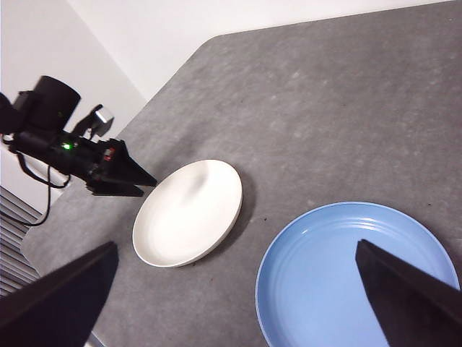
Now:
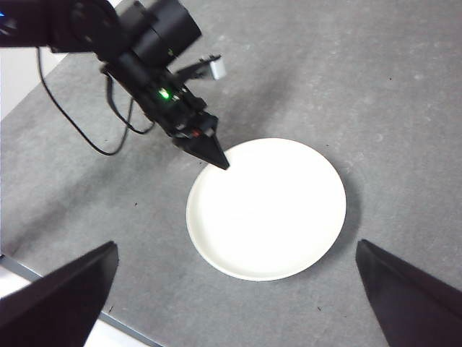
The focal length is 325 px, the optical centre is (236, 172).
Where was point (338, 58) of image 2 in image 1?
[441, 89]
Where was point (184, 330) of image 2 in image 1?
out of view
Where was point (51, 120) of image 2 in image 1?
hidden
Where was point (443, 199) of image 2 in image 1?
out of view
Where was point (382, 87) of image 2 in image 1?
out of view
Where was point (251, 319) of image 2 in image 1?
out of view
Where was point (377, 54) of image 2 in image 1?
out of view
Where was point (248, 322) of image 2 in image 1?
out of view
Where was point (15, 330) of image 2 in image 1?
on the gripper
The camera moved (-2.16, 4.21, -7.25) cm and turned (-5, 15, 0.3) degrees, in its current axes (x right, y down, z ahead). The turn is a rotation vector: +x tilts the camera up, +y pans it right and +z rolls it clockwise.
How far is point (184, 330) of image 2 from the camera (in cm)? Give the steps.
Match in image 1: out of view, so can't triangulate
Estimated depth ≈ 39.1 cm
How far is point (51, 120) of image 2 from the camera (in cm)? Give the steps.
Match in image 1: hidden, so can't triangulate
Estimated depth ≈ 70.4 cm
